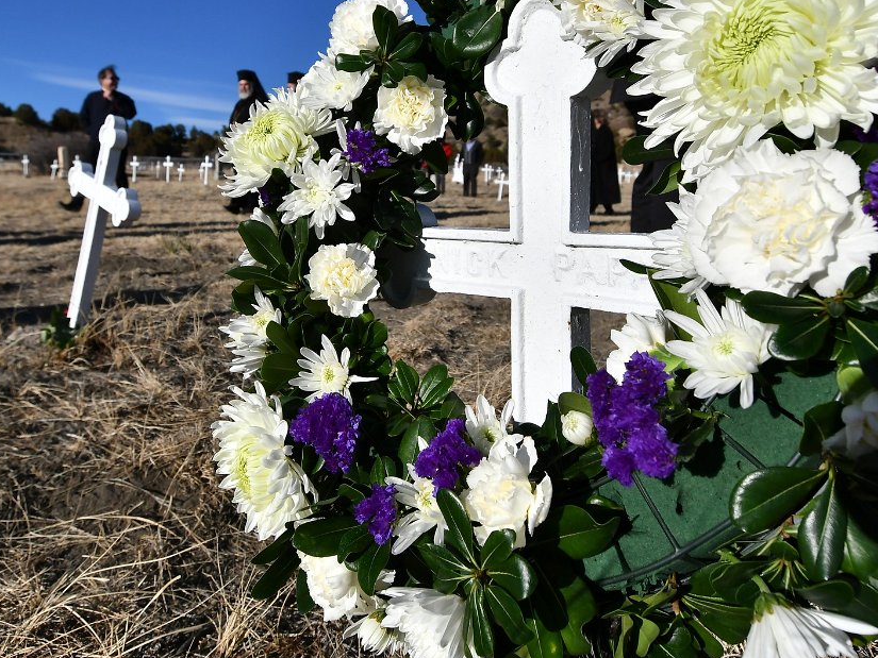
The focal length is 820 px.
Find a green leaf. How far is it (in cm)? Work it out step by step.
Position in the image: (772, 496)
Edge pixels: (731, 518), (823, 473)
Span in the image = √((823 - 731)² + (518 - 473)²) = 102 px
Physical span ≈ 4.5 cm
Depth = focal length · physical span / span in the image = 820 · 4.5 / 102 = 36.2 cm
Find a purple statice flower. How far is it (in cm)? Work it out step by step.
Position in the image: (632, 420)
Edge pixels: (631, 356), (631, 484)
Span in the image = 484 - 356 = 128 px
Physical span ≈ 6.4 cm
Depth = focal length · physical span / span in the image = 820 · 6.4 / 128 = 41.0 cm
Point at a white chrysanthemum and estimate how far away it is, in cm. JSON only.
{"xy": [791, 27], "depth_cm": 36.1}
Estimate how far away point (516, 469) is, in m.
0.44
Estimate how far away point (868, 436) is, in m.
0.34
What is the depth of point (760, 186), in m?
0.35
